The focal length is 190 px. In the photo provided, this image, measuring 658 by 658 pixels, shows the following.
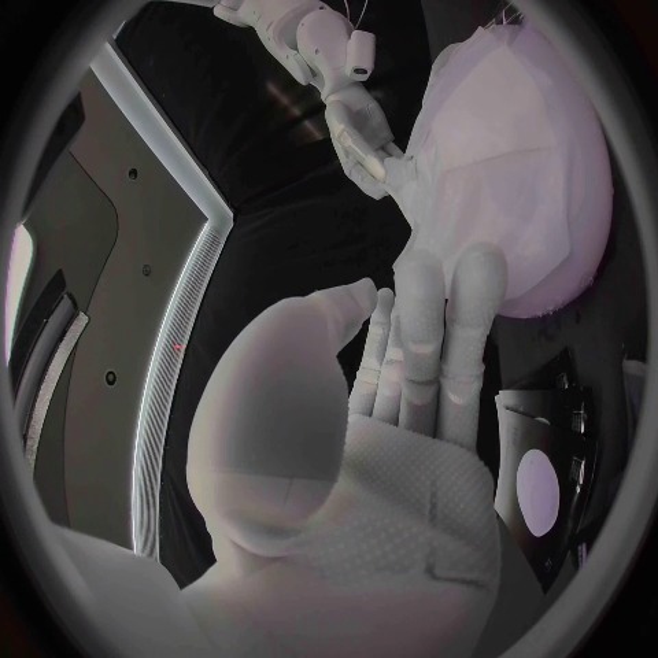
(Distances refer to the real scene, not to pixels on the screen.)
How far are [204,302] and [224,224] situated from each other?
55.4 cm

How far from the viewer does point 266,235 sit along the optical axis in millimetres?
1070

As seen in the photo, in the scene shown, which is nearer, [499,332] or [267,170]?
[499,332]

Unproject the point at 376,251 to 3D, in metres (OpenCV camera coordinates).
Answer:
(0.178, -0.259, 0.721)

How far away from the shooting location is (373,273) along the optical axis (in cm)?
69.6

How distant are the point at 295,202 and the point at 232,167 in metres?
0.576

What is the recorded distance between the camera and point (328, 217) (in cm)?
89.6

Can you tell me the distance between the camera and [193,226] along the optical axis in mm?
1050

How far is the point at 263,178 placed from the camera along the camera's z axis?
112.8 centimetres

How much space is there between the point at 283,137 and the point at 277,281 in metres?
0.763

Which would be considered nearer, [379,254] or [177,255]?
[379,254]

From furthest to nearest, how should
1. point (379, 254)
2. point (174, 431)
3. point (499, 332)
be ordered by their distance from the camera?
point (174, 431), point (379, 254), point (499, 332)

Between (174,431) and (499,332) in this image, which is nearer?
(499,332)

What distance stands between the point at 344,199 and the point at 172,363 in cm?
137.5

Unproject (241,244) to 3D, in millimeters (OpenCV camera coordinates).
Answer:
(-633, -485, 1165)

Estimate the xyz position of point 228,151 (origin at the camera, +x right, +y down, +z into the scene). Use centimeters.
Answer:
(-71.7, -99.2, 93.7)

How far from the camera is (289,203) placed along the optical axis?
3.556 feet

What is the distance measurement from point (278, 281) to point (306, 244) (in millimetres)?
202

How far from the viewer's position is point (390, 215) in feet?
2.452

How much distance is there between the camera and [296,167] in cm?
105.6

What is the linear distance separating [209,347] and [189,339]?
307 mm

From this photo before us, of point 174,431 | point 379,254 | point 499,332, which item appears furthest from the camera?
point 174,431

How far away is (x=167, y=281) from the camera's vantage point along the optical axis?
931 millimetres
